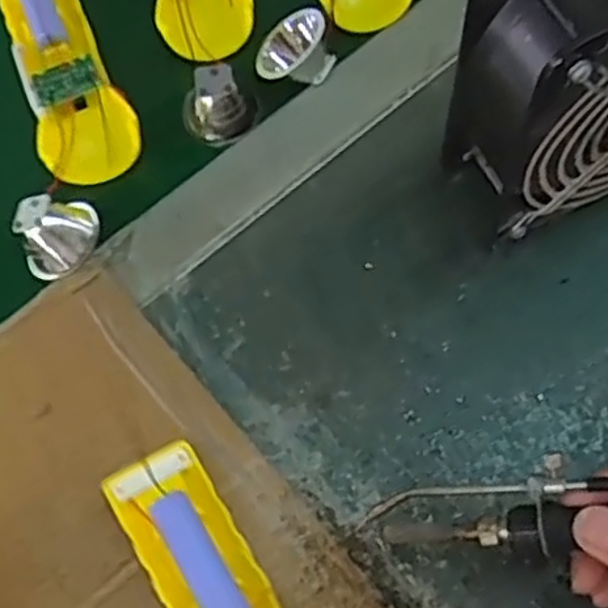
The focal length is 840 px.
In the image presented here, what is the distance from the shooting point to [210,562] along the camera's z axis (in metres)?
0.342

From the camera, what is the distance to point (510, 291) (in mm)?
407

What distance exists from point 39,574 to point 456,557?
0.188 m

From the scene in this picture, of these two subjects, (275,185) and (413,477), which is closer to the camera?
(413,477)

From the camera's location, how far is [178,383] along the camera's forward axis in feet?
1.298

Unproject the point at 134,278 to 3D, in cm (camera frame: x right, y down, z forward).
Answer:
(-8.4, -1.2, 41.7)

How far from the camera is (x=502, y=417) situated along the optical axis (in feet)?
1.277

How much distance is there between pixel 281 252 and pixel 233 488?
0.400 feet

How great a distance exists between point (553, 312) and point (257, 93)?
19.2 cm

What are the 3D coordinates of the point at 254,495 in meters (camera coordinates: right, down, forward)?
(-0.022, 0.087, 0.374)

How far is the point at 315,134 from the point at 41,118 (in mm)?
140

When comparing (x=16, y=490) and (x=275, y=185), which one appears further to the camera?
(x=275, y=185)

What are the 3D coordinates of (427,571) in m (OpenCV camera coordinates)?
(0.055, 0.120, 0.365)

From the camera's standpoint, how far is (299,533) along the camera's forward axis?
368 mm

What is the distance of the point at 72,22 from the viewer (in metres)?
0.456

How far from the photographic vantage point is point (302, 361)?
0.405 m

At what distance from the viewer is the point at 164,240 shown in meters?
0.426

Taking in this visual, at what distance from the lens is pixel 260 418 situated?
39.3cm

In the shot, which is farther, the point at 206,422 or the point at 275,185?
the point at 275,185

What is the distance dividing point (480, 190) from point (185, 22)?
17.8cm

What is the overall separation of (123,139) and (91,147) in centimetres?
1.7
